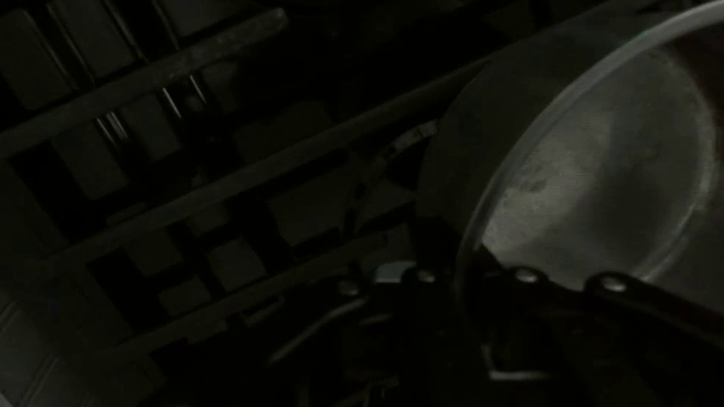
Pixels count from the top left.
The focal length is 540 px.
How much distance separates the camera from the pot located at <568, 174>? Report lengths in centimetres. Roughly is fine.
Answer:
22 cm
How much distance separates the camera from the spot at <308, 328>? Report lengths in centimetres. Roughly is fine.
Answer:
11 cm
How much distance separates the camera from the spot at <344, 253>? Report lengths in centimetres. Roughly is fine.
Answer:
23 cm
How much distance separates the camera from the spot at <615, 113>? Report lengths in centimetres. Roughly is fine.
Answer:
21 cm
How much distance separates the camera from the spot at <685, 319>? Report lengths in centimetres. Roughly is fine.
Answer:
11 cm
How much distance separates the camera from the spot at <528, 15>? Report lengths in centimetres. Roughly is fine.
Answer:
26 cm
